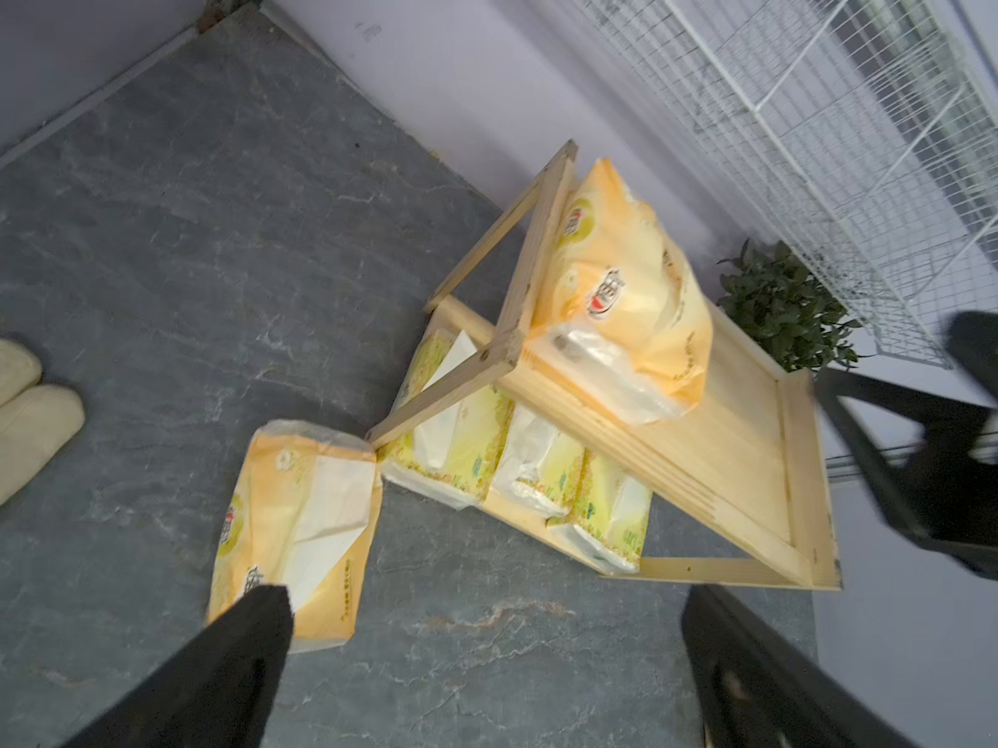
Prompt: Estimate how much forward motion is left before the fingertips come level with the orange-yellow tissue pack at <621, 320>. I need it in metres. Format: JSON
Response: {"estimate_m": 0.141}

Prompt: How far is the orange-yellow tissue pack at <621, 320> displaced sideways from the gripper fingers, in metres? Format: JSON Positive means right.
Response: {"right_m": 0.073}

